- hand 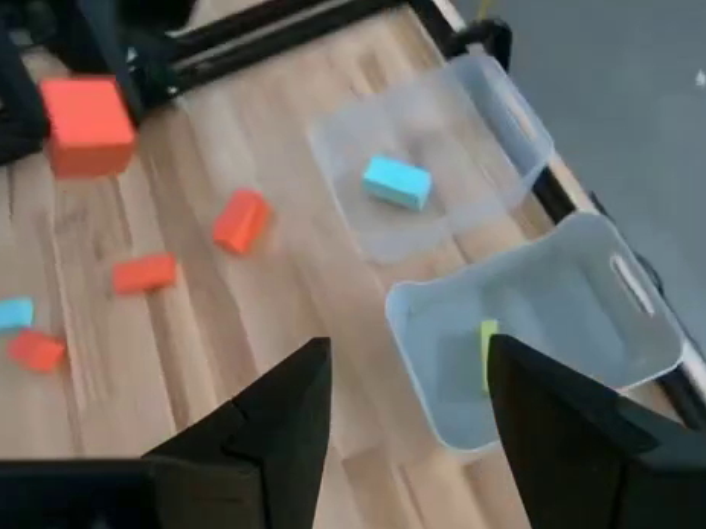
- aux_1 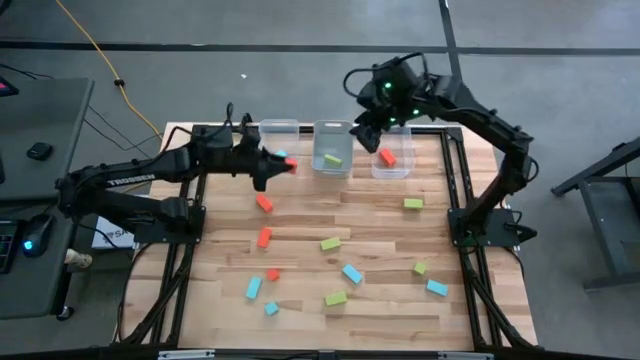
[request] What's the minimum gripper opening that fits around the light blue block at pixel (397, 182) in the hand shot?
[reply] roughly 42 mm
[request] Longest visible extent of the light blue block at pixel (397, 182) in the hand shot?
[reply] roughly 67 mm
